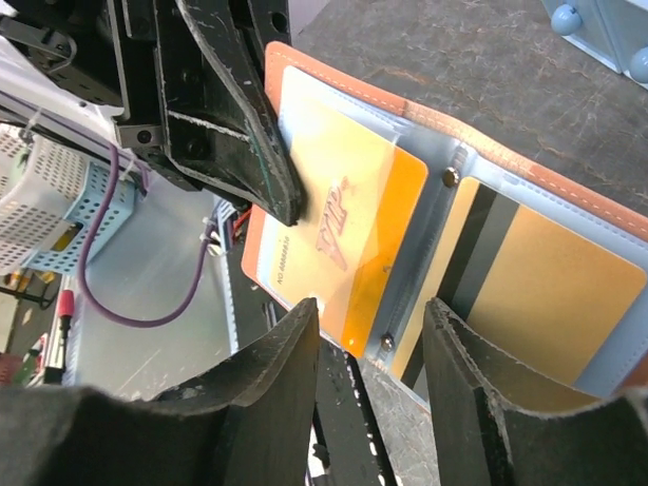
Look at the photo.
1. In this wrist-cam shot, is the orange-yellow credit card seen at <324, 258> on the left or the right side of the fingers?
Left.
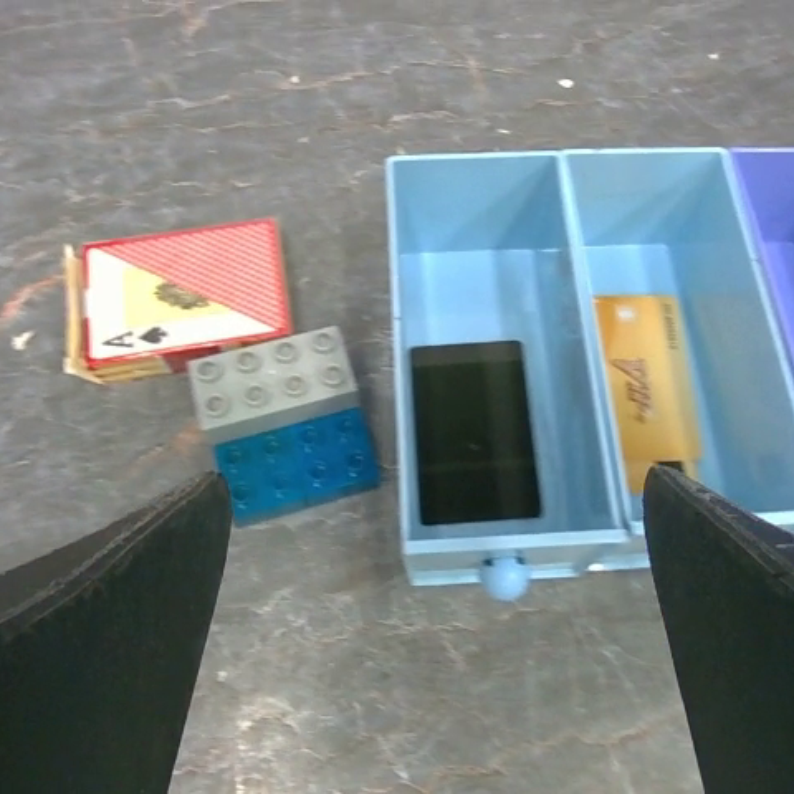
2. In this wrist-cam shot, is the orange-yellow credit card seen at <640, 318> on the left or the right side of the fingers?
Right.
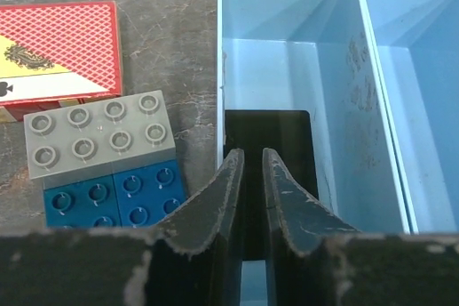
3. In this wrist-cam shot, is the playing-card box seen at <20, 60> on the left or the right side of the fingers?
Left.
